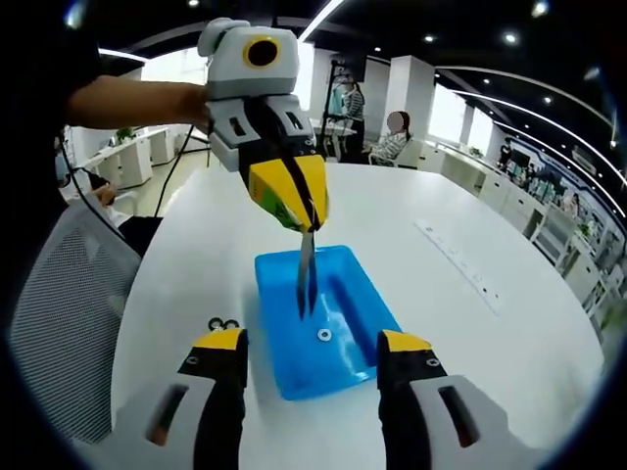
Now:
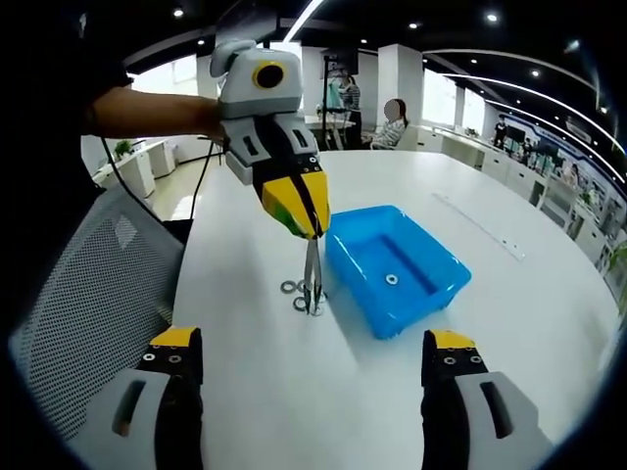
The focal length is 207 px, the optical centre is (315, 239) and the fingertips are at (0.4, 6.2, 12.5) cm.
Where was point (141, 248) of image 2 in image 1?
[100, 263]
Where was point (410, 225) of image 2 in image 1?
[359, 273]
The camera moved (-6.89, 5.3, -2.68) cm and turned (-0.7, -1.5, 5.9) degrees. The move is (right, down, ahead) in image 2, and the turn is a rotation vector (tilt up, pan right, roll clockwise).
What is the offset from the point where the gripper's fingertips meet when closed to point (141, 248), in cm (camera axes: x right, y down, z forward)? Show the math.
Match in image 1: (100, 263)
Lens distortion: too large to triangulate
Depth by eye ≈ 21.5 cm
Right of the camera ≈ -24.3 cm
Down from the camera ≈ 1.2 cm
From the fingertips = (right, down, depth) - fingertips = (-24.3, 1.2, 21.5) - (0.4, 6.2, 12.5) = (-24.7, -5.0, 9.0) cm
Would the fingertips close on that exact spot? no
